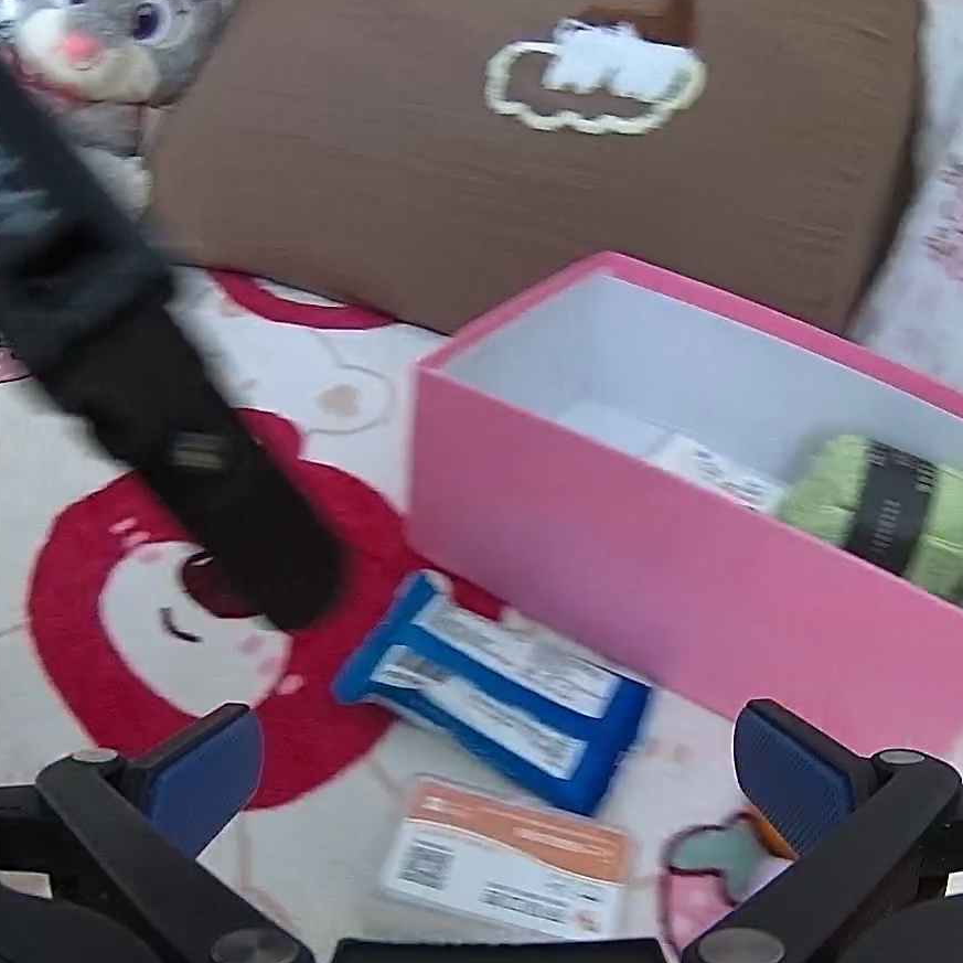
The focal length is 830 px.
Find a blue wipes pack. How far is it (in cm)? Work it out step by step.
Pixel: (549, 717)
Edge pixels: (372, 632), (621, 757)
Size in pixels = √((621 − 372)² + (757 − 632)²) = 279 px
Actual size ≈ 12.0 cm
Distance from the camera = focal length × actual size ÷ size in pixels = 830 × 12.0 ÷ 279 = 35.7 cm
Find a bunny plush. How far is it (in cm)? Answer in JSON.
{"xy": [120, 14], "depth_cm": 55.8}
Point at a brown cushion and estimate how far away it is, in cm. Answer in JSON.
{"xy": [335, 154], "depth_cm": 57.1}
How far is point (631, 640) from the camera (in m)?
0.371
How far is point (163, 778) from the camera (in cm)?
9.5
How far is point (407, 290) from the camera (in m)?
0.588
